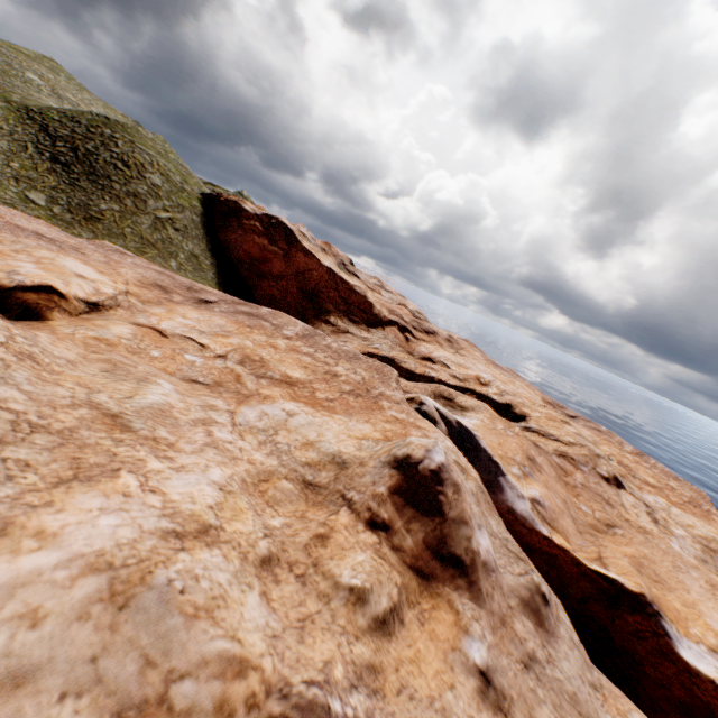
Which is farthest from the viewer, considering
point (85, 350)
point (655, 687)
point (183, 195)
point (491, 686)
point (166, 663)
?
point (183, 195)

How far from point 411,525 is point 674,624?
1463 cm

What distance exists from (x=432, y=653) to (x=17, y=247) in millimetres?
25948

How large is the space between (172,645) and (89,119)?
153 ft

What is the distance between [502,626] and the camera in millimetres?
11273

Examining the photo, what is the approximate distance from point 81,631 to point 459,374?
1381 inches

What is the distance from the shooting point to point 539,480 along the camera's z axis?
21422 millimetres

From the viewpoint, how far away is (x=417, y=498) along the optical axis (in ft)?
42.6

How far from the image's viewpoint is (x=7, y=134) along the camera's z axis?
29.6 meters

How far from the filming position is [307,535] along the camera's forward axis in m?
11.0

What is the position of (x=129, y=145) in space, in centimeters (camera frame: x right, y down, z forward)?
(-2241, -2087, 3506)

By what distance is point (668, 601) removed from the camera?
17641 mm

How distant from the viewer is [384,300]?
5672cm

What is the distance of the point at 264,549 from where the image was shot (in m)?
9.79

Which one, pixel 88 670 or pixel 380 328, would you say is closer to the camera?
pixel 88 670

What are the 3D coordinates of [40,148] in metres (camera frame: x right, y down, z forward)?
(-26.55, -17.56, 29.97)

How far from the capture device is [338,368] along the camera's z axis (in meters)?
22.6

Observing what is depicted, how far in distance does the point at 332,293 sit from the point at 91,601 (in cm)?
3575

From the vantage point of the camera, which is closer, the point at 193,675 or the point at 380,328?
the point at 193,675

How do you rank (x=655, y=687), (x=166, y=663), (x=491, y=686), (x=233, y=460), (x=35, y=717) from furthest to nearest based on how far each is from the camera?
(x=655, y=687) > (x=233, y=460) > (x=491, y=686) > (x=166, y=663) > (x=35, y=717)

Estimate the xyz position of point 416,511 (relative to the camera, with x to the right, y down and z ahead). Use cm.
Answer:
(205, 540, 1275)

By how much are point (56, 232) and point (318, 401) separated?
2060 centimetres

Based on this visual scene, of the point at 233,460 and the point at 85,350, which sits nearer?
the point at 233,460
